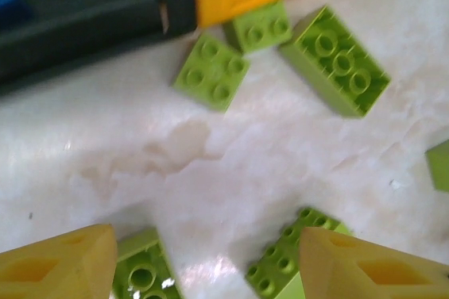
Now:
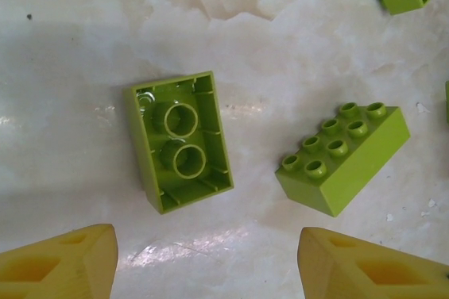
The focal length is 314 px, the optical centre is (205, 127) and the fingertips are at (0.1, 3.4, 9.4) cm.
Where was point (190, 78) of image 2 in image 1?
[142, 249]
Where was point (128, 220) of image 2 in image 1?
out of view
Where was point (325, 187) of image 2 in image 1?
out of view
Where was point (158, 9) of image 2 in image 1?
[121, 182]
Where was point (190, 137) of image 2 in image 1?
[151, 288]
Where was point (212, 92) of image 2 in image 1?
[162, 255]
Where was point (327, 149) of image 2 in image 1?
[278, 266]
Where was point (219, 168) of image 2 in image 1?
out of view
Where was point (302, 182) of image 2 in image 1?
[258, 296]
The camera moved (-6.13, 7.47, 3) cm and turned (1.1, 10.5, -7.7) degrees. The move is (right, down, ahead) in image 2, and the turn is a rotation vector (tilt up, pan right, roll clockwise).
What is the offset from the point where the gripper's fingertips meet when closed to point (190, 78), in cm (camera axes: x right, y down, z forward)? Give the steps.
Same point in image 1: (142, 249)
Lens distortion: small
Without the rotation = (142, 249) rotated by (-1.1, -10.5, 7.7) degrees = (61, 249)
Shift in y = 249 - 78 = 171 px
Pixels from centre = 249 - 127 = 122 px
Depth = (focal length * move down - pixels from centre * move ahead) / shift = (314 * 7.47 - 122 * 3) / 171 = (2345.58 - 366) / 171 = 1979.58 / 171 = 11.6 cm
Right of the camera = (x - centre x) * depth / focal length = (190 - 205) * 11.6 / 314 = -0.6 cm
Down from the camera = (y - centre y) * depth / focal length = (78 - 127) * 11.6 / 314 = -1.8 cm
From the fingertips = (right, down, depth) - fingertips = (-0.6, -1.8, 11.6) - (0.1, 3.4, 9.4) = (-0.7, -5.2, 2.2) cm
Between the fingers? no
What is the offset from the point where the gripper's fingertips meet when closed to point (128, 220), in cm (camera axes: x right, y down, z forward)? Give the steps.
Same point in image 1: out of view, so can't triangulate
Depth: about 13.2 cm
Right of the camera = (x - centre x) * depth / focal length = (128 - 205) * 13.2 / 314 = -3.2 cm
Down from the camera = (y - centre y) * depth / focal length = (220 - 127) * 13.2 / 314 = 3.9 cm
From the fingertips = (right, down, depth) - fingertips = (-3.2, 3.9, 13.2) - (0.1, 3.4, 9.4) = (-3.3, 0.5, 3.8) cm
Between the fingers? no
